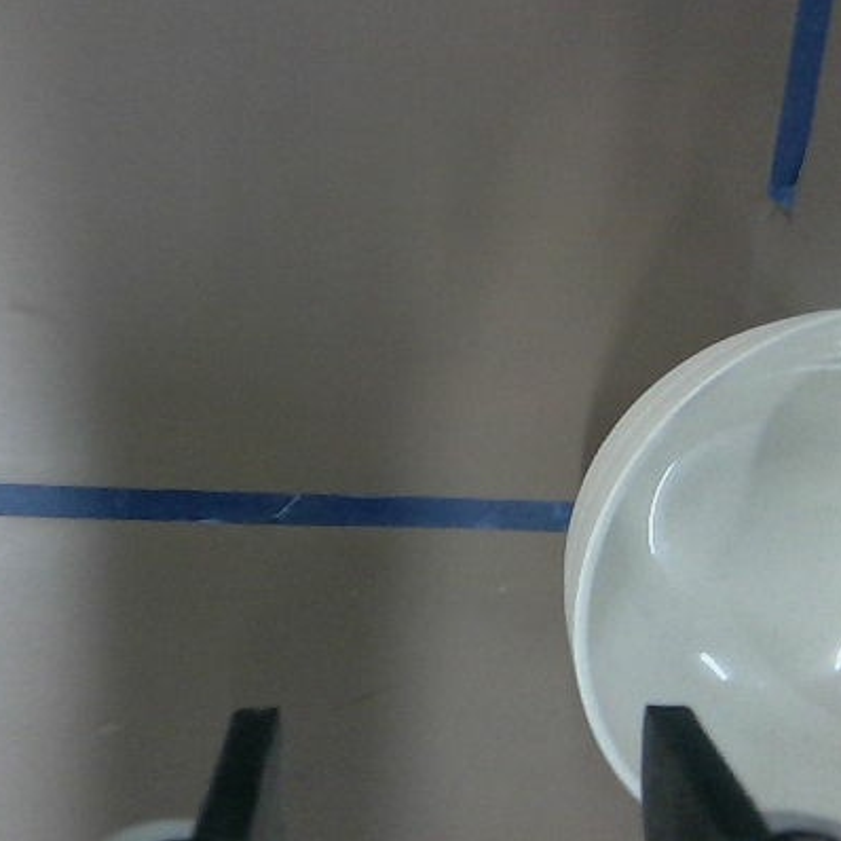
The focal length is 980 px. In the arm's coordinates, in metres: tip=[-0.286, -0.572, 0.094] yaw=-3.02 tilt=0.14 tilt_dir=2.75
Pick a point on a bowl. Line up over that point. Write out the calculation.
Bowl: pixel (812, 533)
Where the gripper would land: (373, 515)
Error right in the picture ≈ 0.137 m
Error up in the picture ≈ -0.011 m
Picture right, in the arm's axes = (cos(yaw), sin(yaw)) = (cos(-3.02), sin(-3.02)) = (-0.993, -0.121)
Picture up, in the arm's axes = (-sin(yaw), cos(yaw)) = (0.121, -0.993)
Move = error right × picture right + error up × picture up = 0.137 × (-0.993, -0.121) + (-0.011) × (0.121, -0.993) = (-0.137, -0.006) m
Goal = tip + move = (-0.286, -0.572) + (-0.137, -0.006) = (-0.423, -0.578) m
Distance to move = √((-0.137)² + (-0.006)²) = 0.137 m
Already lined up (within 0.02 m)? 0.137 ≥ 0.02, so no
